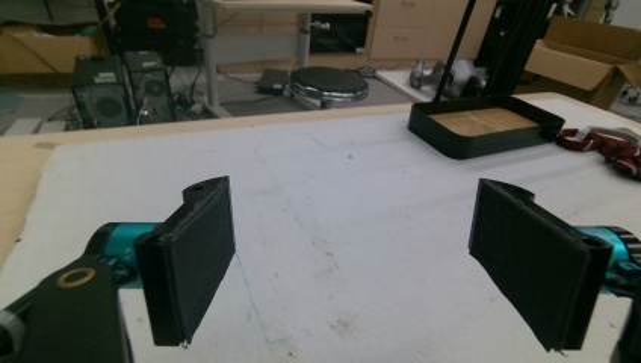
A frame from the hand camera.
The distance between the lens and the surface at (x=142, y=97) is 1.455 meters.
The distance between the lens and the surface at (x=189, y=327) is 0.073 meters.
The distance between the lens and the surface at (x=602, y=247) is 0.063 meters.
The distance between the lens and the surface at (x=513, y=229) is 0.084 meters.
The distance between the lens and the surface at (x=588, y=46) is 1.848 meters.
